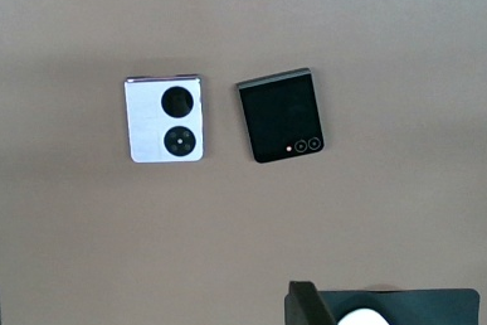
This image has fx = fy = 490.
Versus the black flip phone at pixel (281,116), is the lilac-white phone at pixel (165,119) further right or further left in the image?
left
With the gripper camera view in mind, would the black flip phone at pixel (281,116) be narrower than 3 cm?
no
Is the lilac-white phone at pixel (165,119) too wide to fit between gripper fingers that open to 5 cm?
yes
